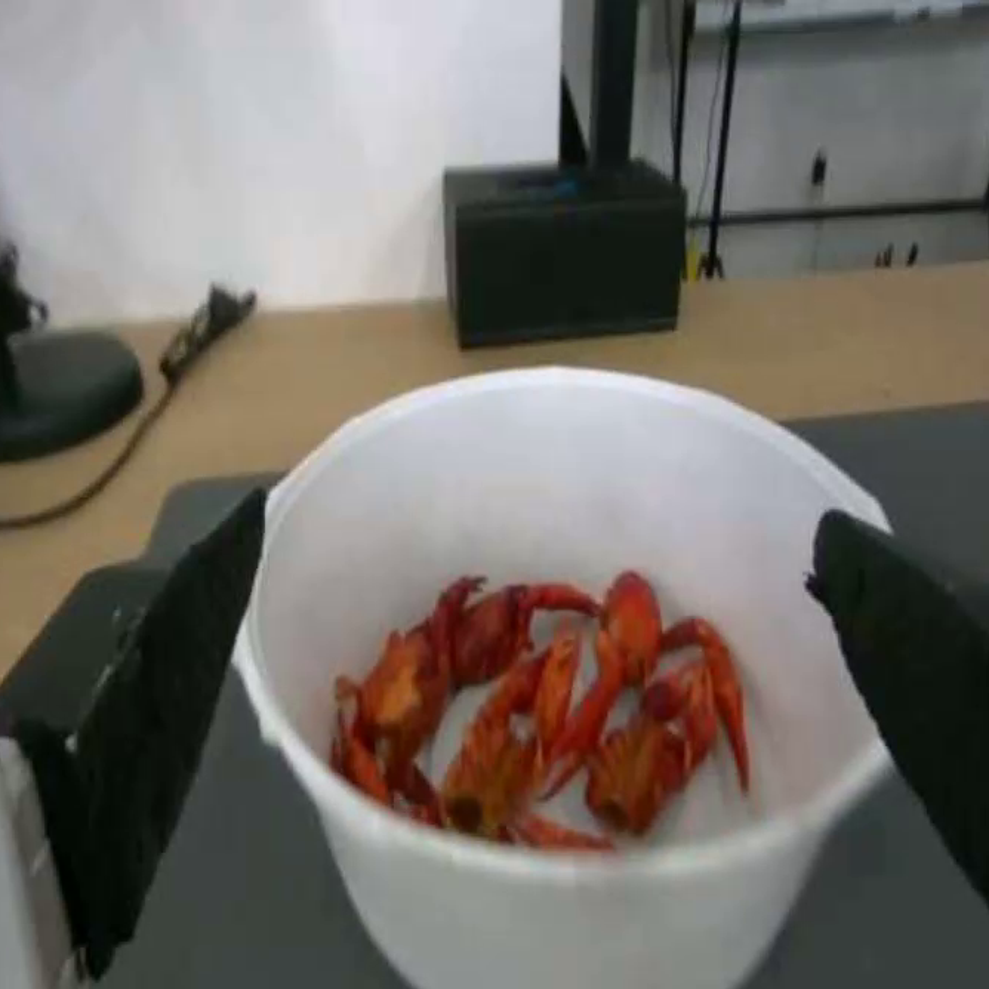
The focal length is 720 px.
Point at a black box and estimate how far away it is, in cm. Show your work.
Pixel: (558, 249)
Opposite edges: (447, 258), (682, 250)
Size in the image = sqrt((682 - 447)**2 + (258 - 250)**2) = 235 px
Real size ~ 20.7 cm
Distance = focal length * real size / size in the image = 720 * 20.7 / 235 = 63.4 cm
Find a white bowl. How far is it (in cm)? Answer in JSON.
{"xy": [524, 475], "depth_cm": 35.9}
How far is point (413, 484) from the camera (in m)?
0.34
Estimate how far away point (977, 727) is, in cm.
9.1
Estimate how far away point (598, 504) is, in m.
0.35
